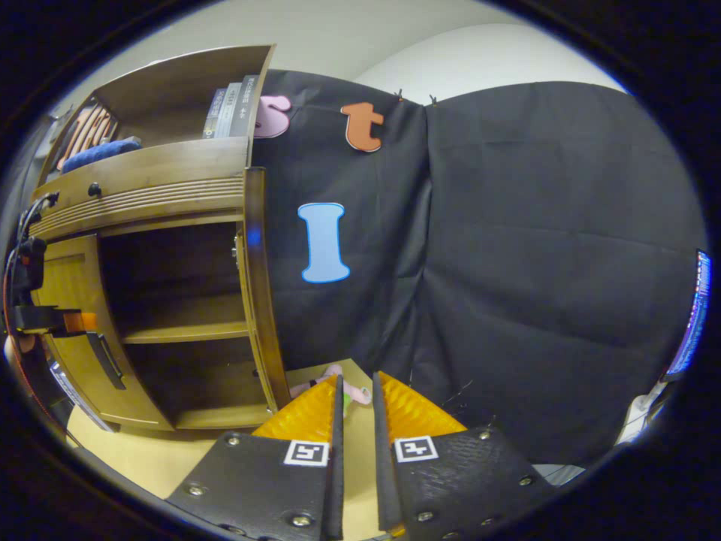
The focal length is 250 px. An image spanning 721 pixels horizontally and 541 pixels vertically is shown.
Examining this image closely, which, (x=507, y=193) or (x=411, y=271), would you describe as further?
(x=411, y=271)

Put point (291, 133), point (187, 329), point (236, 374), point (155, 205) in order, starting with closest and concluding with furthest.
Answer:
point (155, 205) < point (187, 329) < point (236, 374) < point (291, 133)

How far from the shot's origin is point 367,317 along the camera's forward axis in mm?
1002

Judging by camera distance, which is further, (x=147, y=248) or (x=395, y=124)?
(x=395, y=124)

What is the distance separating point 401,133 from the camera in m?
0.924

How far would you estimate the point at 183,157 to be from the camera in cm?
27.3

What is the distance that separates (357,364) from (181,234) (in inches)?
36.12

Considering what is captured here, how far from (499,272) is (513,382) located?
465mm

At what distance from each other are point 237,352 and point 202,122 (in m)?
0.854

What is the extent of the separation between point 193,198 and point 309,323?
699mm

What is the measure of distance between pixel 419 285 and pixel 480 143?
74.3cm

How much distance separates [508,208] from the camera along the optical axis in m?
0.688

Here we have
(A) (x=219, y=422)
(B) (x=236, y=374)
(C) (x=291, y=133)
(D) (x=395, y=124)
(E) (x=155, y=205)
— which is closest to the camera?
(E) (x=155, y=205)

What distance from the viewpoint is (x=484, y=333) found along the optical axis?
0.789 meters

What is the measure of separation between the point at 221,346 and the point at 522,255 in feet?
3.455

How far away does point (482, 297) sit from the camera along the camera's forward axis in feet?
2.631

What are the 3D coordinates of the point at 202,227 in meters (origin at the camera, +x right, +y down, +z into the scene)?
(-0.462, -0.148, 0.590)

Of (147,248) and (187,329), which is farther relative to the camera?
(147,248)

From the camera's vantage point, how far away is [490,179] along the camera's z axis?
725 mm

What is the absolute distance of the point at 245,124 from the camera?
1.279 feet

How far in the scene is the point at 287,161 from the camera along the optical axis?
2.548ft

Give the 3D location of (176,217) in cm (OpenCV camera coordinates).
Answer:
(-28.7, -9.7, 28.9)

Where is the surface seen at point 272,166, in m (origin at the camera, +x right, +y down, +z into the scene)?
(-0.314, -0.429, 0.757)
